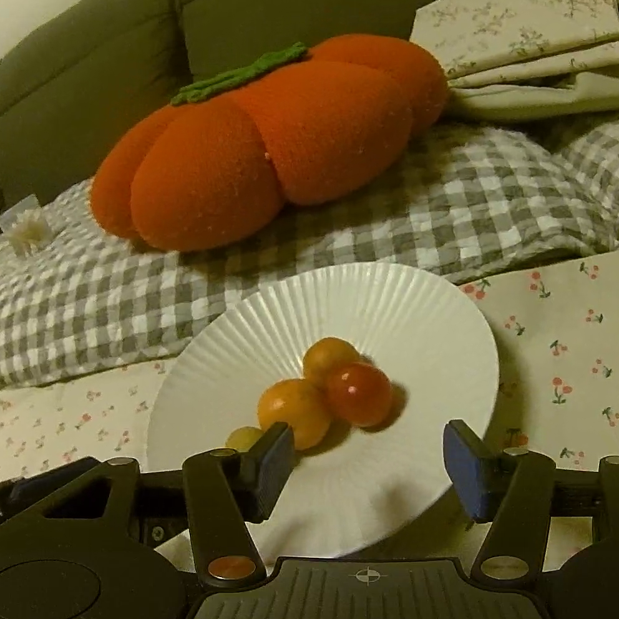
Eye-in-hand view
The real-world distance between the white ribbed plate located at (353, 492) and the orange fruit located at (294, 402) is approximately 0.06m.
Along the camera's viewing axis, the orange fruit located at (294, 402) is 0.25m out.
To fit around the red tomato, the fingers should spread 0.04m.
